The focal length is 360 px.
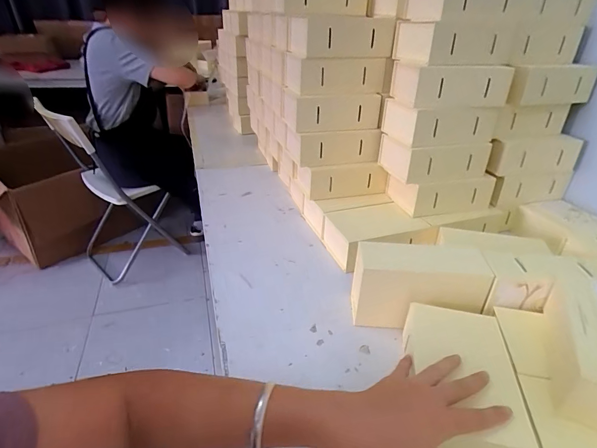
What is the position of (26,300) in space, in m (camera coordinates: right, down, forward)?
(-1.119, 0.313, 1.489)

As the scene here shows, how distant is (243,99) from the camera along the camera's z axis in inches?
45.63

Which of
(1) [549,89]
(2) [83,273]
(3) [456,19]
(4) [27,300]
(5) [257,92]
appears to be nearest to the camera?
(3) [456,19]

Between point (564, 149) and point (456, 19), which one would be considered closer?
point (456, 19)

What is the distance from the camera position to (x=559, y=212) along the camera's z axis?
68.3 cm

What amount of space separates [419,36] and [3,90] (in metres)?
2.134

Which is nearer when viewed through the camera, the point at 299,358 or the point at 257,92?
the point at 299,358

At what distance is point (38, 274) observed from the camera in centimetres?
161.0

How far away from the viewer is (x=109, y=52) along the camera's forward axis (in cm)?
125.3

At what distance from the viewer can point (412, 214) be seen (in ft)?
2.106

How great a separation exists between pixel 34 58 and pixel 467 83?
2.368 m

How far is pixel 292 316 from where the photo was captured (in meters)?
0.513

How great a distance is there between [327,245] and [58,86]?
78.71 inches

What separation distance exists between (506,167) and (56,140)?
209.2 cm

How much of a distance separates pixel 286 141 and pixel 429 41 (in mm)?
315

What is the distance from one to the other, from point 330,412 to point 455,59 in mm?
539

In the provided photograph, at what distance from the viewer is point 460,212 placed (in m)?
0.665

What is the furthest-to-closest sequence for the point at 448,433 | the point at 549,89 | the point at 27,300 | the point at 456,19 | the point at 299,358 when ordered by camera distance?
the point at 27,300
the point at 549,89
the point at 456,19
the point at 299,358
the point at 448,433

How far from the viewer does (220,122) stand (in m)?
1.353

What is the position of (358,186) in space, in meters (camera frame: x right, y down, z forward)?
(0.117, -0.073, 0.701)

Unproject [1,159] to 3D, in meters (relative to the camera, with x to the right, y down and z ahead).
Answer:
(-1.445, -0.315, 1.762)

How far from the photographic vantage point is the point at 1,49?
2001mm
